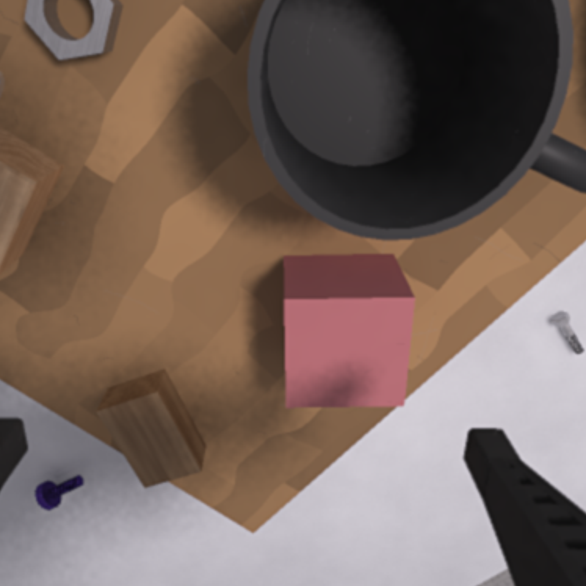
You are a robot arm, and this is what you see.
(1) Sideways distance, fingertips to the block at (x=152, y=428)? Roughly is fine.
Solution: 2 inches left, more or less.
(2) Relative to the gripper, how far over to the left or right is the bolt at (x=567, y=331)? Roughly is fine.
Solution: 5 inches right to line up with the bolt at (x=567, y=331).
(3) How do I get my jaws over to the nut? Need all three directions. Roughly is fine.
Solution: 3 inches left, 4 inches up and 4 inches forward from the fingertips.
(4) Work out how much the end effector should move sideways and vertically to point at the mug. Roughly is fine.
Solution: 2 inches right and 3 inches up.
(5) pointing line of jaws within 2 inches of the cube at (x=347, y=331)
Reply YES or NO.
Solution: YES
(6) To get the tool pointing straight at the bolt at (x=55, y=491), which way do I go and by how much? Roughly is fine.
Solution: Roughly 4 inches left and 4 inches down.
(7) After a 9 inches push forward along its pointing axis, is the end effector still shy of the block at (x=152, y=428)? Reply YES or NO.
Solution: NO
